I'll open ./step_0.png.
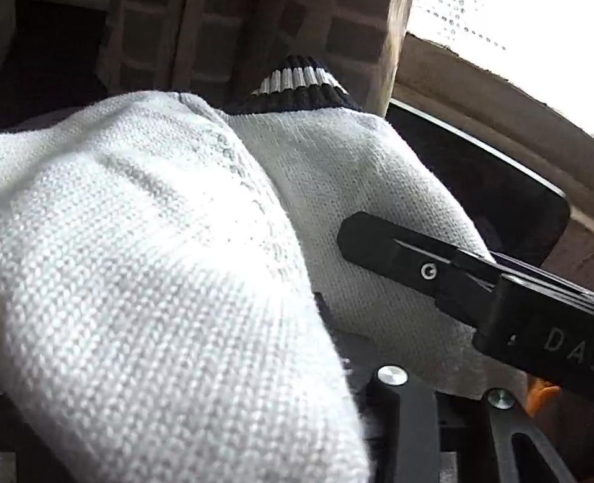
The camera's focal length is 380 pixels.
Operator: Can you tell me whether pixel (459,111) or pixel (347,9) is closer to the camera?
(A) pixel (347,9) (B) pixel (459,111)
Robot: A
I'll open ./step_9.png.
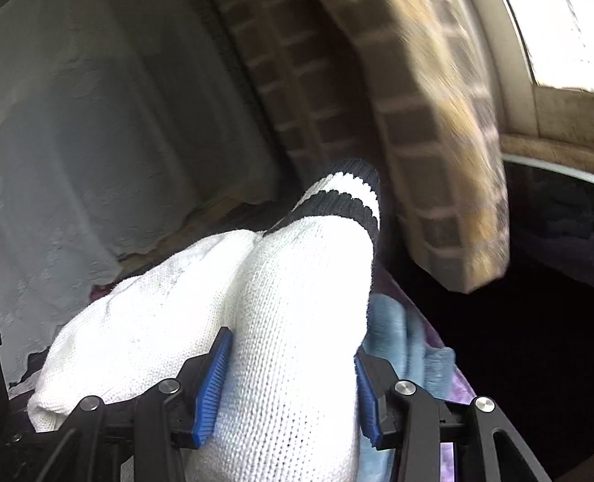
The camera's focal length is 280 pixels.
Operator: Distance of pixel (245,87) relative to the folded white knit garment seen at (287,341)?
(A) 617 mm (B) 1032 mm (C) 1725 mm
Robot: A
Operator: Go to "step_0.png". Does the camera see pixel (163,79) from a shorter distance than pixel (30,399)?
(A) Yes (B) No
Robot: B
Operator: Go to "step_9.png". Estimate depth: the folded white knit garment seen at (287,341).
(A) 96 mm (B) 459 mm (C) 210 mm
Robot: A
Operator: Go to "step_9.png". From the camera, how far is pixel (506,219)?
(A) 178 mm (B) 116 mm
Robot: A
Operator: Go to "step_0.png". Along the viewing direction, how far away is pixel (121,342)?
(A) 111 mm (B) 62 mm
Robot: B
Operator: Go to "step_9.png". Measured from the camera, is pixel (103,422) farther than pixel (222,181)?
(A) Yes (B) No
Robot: B
